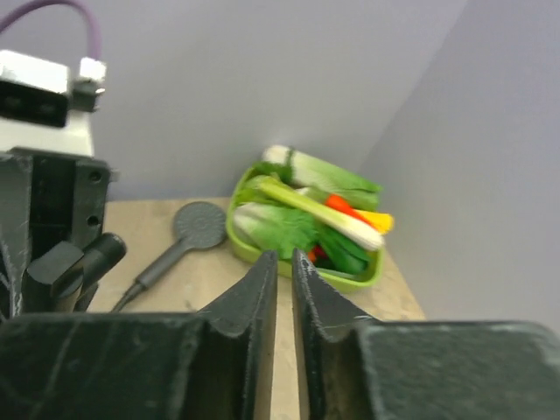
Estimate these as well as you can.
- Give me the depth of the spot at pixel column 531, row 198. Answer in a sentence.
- The distance between the lens and the spot at pixel column 531, row 198 is 24 in.
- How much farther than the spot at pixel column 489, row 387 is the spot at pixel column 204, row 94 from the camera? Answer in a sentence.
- Along the depth axis, the spot at pixel column 204, row 94 lies beyond the spot at pixel column 489, row 387 by 25 in.
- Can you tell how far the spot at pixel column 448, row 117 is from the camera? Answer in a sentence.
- From where the picture was taken, the spot at pixel column 448, row 117 is about 30 in away.
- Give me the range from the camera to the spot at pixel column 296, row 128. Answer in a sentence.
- From the lens, the spot at pixel column 296, row 128 is about 32 in away.
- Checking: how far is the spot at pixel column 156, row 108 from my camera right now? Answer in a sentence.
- The spot at pixel column 156, row 108 sits 26 in from the camera.
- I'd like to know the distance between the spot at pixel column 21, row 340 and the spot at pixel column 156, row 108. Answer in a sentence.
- The segment joining the spot at pixel column 21, row 340 and the spot at pixel column 156, row 108 has a length of 27 in.
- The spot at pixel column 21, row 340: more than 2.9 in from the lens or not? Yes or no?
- No
